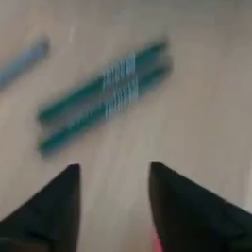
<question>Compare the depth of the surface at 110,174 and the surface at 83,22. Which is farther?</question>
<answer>The surface at 83,22</answer>
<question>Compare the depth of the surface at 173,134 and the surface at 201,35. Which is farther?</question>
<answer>The surface at 201,35</answer>
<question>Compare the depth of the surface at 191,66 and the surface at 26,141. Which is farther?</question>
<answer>The surface at 191,66</answer>
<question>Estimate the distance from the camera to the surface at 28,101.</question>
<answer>16.0 centimeters</answer>
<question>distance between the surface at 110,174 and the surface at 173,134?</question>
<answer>3.8 centimeters</answer>
